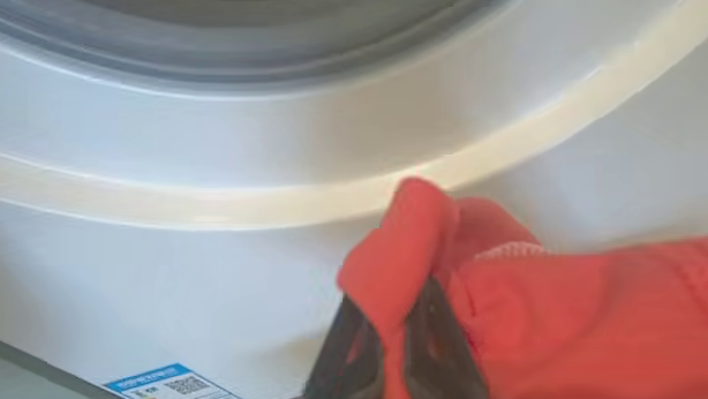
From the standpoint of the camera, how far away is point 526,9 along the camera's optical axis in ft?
0.829

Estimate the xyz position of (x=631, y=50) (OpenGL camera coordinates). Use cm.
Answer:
(13.4, 7.3, -26.6)

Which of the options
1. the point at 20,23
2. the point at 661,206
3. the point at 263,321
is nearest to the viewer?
the point at 20,23

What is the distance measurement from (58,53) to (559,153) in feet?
0.792

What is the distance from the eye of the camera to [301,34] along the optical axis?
0.859 ft

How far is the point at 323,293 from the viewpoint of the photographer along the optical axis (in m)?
0.384

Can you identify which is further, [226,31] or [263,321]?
[263,321]

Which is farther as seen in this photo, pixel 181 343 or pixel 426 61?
pixel 181 343

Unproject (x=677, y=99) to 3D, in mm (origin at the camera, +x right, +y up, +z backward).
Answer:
(163, 51, -274)

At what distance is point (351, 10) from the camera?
0.263 meters

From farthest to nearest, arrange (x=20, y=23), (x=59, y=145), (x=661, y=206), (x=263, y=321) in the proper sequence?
(x=263, y=321) → (x=661, y=206) → (x=59, y=145) → (x=20, y=23)

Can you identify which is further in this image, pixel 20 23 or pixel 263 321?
pixel 263 321

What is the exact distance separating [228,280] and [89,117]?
0.430 feet

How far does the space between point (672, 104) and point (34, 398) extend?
52.6 centimetres

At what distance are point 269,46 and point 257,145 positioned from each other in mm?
59

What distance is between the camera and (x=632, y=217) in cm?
35.0

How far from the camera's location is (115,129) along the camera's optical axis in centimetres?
28.4

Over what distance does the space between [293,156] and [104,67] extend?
96mm

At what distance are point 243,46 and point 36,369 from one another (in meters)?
0.337

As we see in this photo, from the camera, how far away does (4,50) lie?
0.246 meters

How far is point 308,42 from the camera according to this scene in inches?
10.28

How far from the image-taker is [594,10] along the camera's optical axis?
253 mm

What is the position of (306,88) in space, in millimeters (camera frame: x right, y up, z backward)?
(-22, 52, -275)
